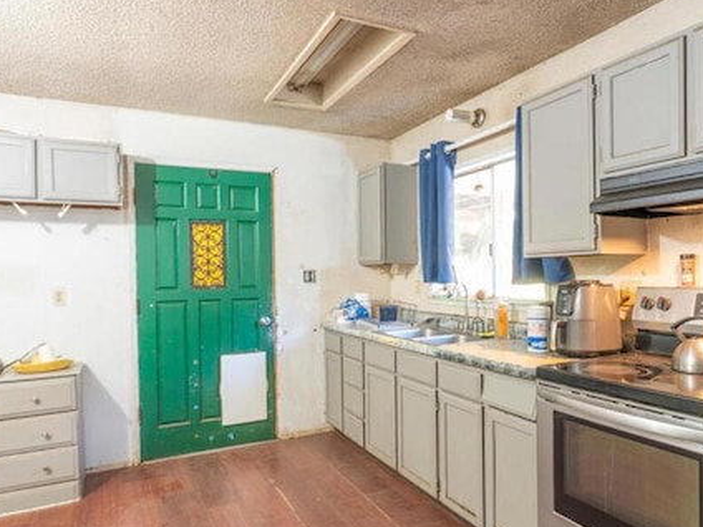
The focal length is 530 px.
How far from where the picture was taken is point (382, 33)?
2.86 metres

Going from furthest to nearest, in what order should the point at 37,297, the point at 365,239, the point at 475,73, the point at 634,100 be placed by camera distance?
the point at 365,239 > the point at 37,297 > the point at 475,73 > the point at 634,100

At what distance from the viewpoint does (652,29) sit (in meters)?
2.30

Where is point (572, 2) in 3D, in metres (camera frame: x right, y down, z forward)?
(0.98, -1.15, 2.27)

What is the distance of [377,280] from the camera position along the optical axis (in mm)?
4622

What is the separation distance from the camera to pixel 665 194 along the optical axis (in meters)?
1.84

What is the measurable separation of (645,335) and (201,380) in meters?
3.09

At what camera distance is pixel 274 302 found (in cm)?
429

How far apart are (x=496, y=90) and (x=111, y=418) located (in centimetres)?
343

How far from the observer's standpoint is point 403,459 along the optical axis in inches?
123

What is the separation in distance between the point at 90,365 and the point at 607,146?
3.53m

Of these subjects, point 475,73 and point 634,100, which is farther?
point 475,73

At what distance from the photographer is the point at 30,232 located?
12.2 feet

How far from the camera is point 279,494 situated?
3190 millimetres

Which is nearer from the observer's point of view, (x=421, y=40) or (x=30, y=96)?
(x=421, y=40)

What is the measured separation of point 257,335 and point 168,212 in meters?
1.13

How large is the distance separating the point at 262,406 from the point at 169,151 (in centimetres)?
205

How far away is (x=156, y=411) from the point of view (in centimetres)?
395

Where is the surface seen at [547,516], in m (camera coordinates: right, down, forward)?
(0.75, 0.97, 1.93)

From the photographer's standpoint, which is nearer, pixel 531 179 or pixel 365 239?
pixel 531 179

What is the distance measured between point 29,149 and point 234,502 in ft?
8.07

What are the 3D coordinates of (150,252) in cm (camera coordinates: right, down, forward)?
(-142, -7, 394)

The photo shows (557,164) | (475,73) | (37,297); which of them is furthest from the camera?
(37,297)
